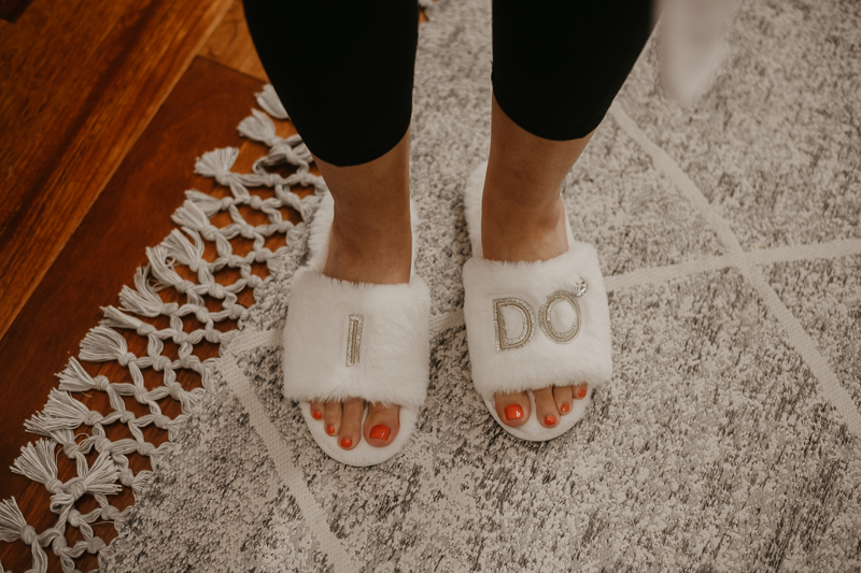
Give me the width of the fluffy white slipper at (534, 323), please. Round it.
0.11 metres.

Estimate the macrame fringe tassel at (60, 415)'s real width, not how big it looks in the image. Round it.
0.04 metres.

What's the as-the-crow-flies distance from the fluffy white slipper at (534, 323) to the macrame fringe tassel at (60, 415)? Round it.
0.39 metres.

